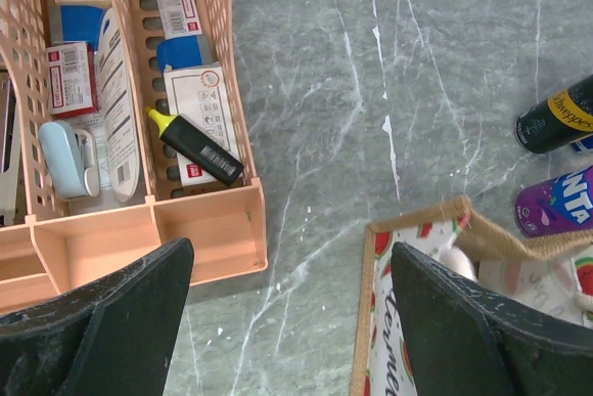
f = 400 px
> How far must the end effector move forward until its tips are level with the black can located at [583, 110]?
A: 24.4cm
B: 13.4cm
A
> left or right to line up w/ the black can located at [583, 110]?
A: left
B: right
B
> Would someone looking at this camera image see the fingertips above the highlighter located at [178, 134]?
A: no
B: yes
A
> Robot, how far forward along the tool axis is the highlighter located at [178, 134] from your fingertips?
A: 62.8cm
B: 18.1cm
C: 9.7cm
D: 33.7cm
B
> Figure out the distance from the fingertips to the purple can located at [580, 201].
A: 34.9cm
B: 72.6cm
A
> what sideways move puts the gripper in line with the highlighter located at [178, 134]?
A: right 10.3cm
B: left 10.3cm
B
